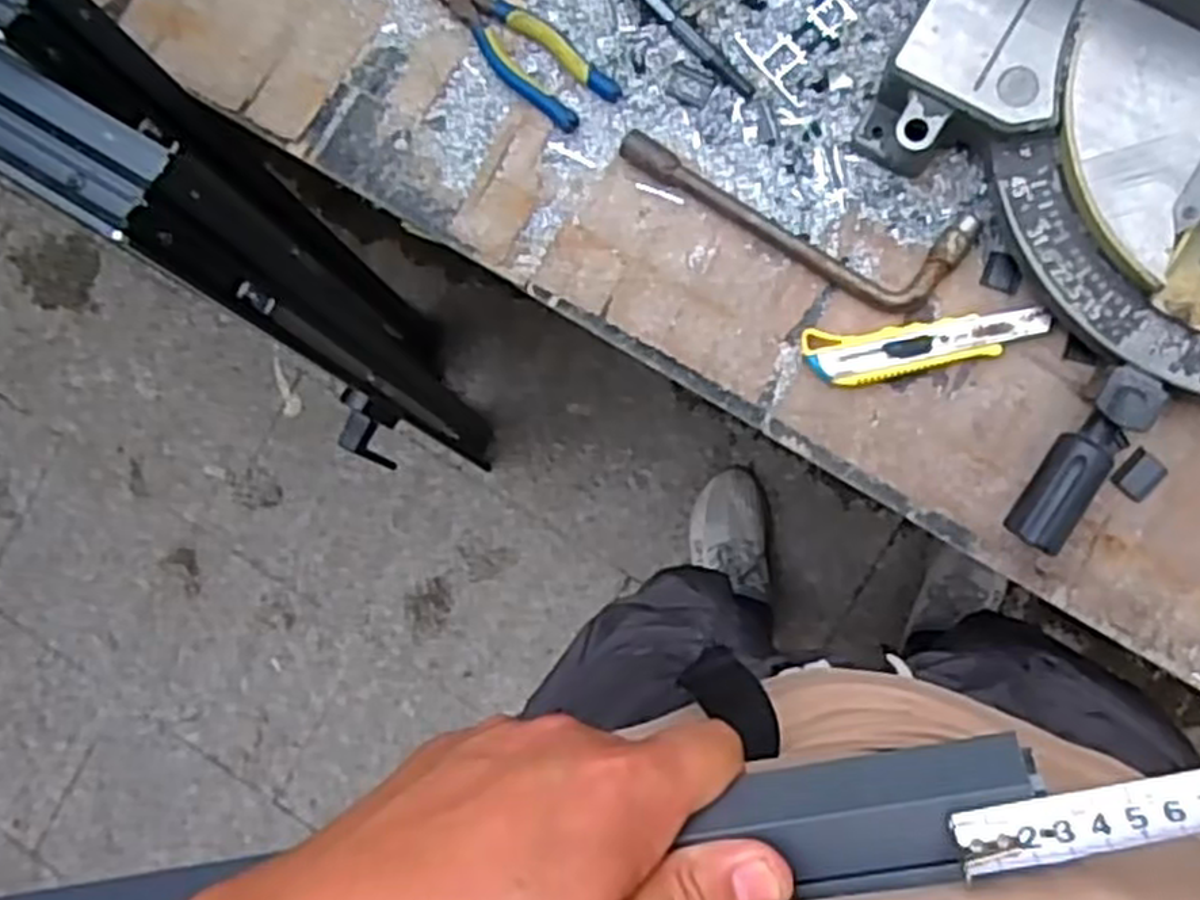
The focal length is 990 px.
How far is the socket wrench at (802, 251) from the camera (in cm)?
71.4
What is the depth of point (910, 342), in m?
0.690
